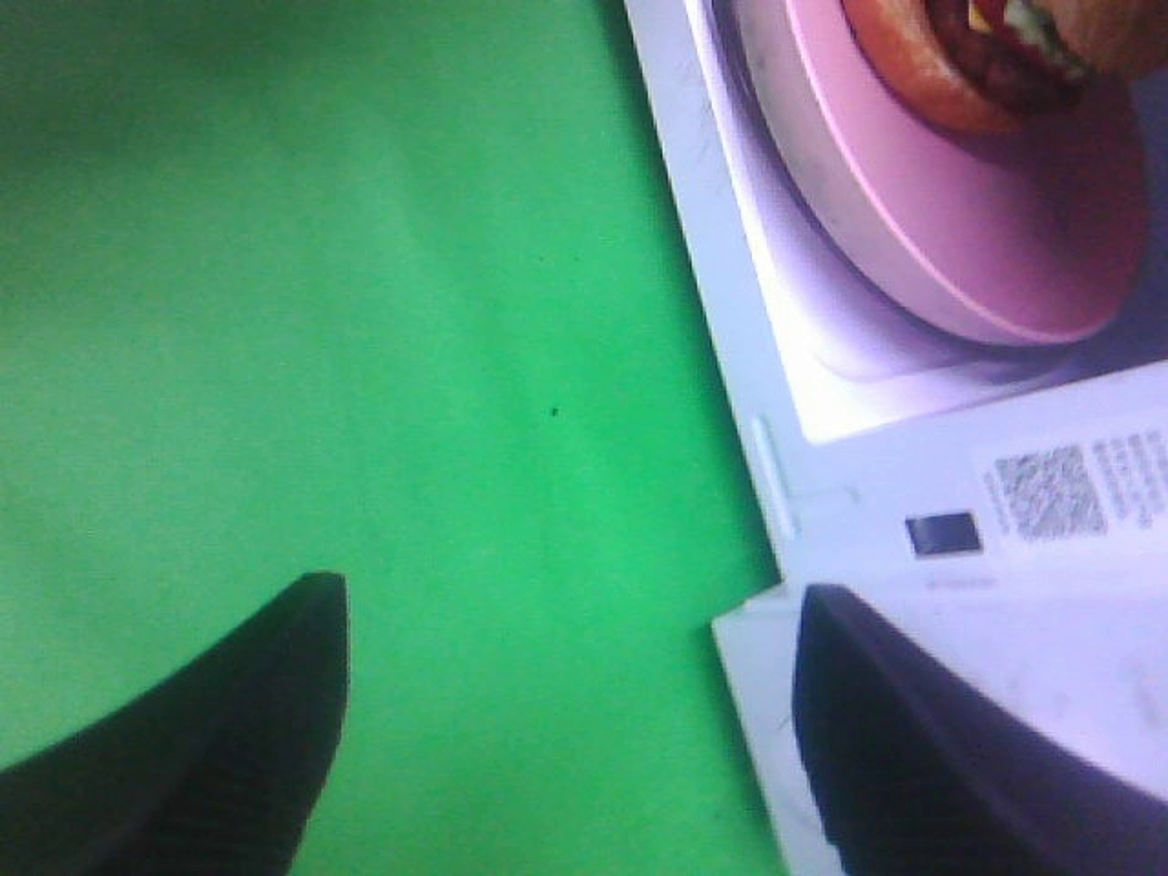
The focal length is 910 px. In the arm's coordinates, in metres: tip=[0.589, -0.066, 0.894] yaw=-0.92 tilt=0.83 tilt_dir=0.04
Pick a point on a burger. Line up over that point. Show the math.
Burger: pixel (966, 46)
Where the gripper would land: (283, 659)
Gap right in the image: about 0.174 m
Gap up in the image: about 0.193 m
Image right, in the arm's axes = (cos(yaw), sin(yaw)) = (cos(-0.92), sin(-0.92)) = (0.606, -0.796)
Image up, in the arm's axes = (-sin(yaw), cos(yaw)) = (0.796, 0.606)
Move = gap right * image right + gap up * image up = 0.174 * (0.606, -0.796) + 0.193 * (0.796, 0.606) = (0.259, -0.022) m
Goal = tip + move = (0.589, -0.066) + (0.259, -0.022) = (0.848, -0.088) m
Distance to move = sqrt(0.259^2 + (-0.022)^2) = 0.260 m
Lined up already (within 0.02 m)? 0.260 >= 0.02, so no
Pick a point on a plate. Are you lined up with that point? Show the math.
Plate: pixel (948, 238)
Where the gripper would land: (283, 659)
Gap right in the image: about 0.189 m
Gap up in the image: about 0.138 m
Image right, in the arm's axes = (cos(yaw), sin(yaw)) = (cos(-0.92), sin(-0.92)) = (0.606, -0.796)
Image up, in the arm's axes = (-sin(yaw), cos(yaw)) = (0.796, 0.606)
Move = gap right * image right + gap up * image up = 0.189 * (0.606, -0.796) + 0.138 * (0.796, 0.606) = (0.224, -0.067) m
Goal = tip + move = (0.589, -0.066) + (0.224, -0.067) = (0.813, -0.133) m
Distance to move = sqrt(0.224^2 + (-0.067)^2) = 0.234 m
Lined up (within 0.02 m)? 0.234 >= 0.02, so no
